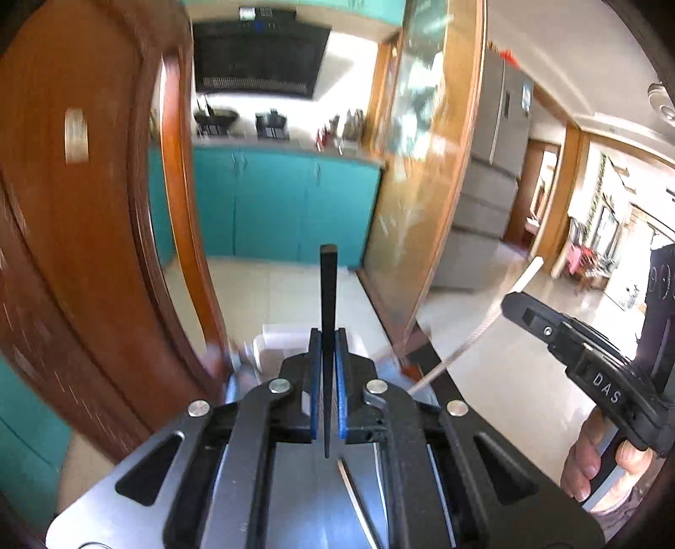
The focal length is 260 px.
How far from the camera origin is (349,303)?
4.974 feet

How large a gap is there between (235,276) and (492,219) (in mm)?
1818

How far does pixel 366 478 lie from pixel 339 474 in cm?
4.3

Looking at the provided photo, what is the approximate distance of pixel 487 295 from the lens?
1940 mm

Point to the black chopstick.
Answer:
[328, 304]

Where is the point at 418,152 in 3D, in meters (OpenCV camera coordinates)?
(0.448, -0.589, 1.117)

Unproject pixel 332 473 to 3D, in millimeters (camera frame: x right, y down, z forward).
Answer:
(9, 306, 309)

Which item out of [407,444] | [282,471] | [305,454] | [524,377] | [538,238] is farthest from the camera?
[538,238]

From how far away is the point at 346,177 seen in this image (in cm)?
147.6

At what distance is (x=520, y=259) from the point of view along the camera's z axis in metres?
3.234

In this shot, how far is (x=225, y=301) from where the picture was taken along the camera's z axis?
1310 millimetres

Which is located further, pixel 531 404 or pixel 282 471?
pixel 531 404

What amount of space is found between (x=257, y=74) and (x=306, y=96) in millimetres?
398

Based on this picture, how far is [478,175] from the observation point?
1406mm

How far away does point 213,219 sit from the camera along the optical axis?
1461 millimetres

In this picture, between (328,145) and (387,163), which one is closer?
(387,163)

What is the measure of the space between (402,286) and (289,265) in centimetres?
83.7

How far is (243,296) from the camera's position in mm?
1379
